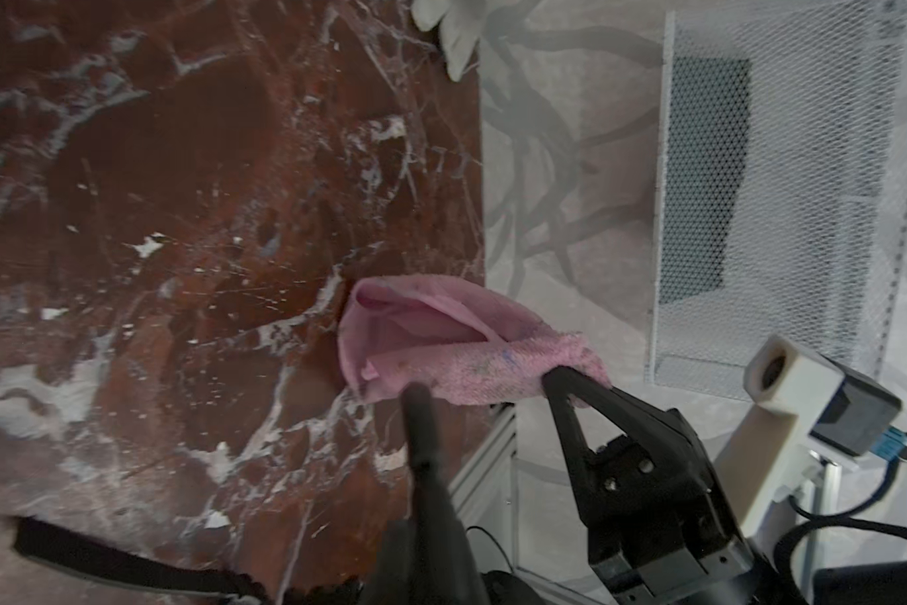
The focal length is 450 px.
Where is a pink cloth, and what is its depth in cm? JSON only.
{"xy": [440, 332], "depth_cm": 29.1}
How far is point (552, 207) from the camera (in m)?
0.608
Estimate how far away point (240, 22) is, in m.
0.265
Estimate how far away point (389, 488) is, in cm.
43.2
